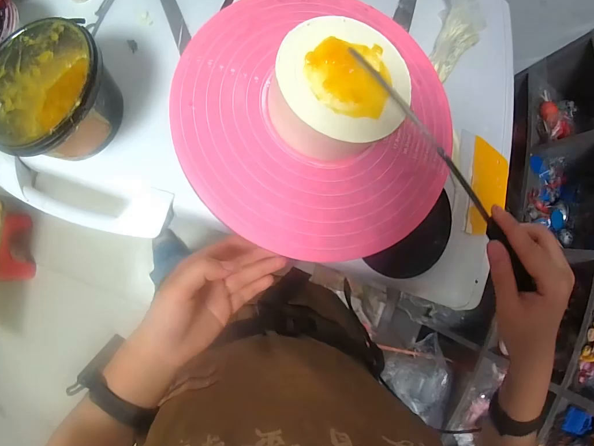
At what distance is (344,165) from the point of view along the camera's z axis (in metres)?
0.337

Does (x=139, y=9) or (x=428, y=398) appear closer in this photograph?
(x=139, y=9)

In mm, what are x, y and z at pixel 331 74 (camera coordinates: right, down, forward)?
(31, -117, 263)

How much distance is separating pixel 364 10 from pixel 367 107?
17.9 centimetres

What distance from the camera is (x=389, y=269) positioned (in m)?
0.480

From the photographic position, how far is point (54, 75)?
28.6 centimetres

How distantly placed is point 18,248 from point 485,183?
1.578 m

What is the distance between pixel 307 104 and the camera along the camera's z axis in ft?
0.846

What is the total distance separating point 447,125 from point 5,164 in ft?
1.993

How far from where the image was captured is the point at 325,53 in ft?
0.859

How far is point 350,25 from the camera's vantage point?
0.267 meters

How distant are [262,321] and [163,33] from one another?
0.421 metres

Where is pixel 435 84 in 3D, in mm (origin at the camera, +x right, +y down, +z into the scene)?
(164, -154, 361)

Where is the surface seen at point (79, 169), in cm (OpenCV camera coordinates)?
(-30.6, -8.0, 43.4)

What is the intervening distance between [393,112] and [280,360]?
22.9 cm

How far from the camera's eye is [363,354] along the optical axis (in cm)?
37.0

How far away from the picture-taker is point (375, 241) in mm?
346

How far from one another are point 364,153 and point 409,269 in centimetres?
21.3

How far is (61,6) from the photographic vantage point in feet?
1.377
